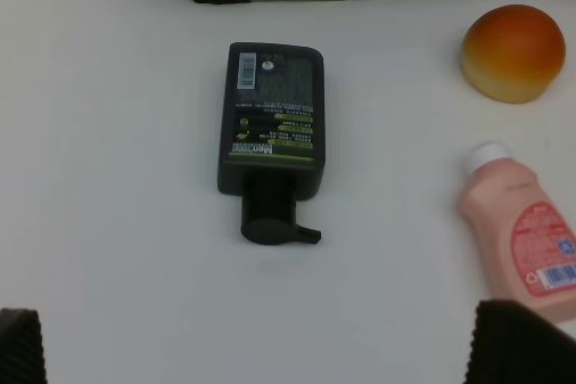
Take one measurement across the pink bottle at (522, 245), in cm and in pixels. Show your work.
True size ≈ 11.1 cm
Opposite edges: (468, 159), (567, 318)
Apparent size = √((567 - 468)² + (318 - 159)²) = 187 px
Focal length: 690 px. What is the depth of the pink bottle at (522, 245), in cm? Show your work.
Depth = focal length · true size / apparent size = 690 · 11.1 / 187 = 41.0 cm
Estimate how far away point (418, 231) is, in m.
0.424
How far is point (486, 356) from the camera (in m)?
0.115
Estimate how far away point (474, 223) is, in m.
0.415
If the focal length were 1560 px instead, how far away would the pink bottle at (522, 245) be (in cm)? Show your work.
Depth = focal length · true size / apparent size = 1560 · 11.1 / 187 = 92.6 cm
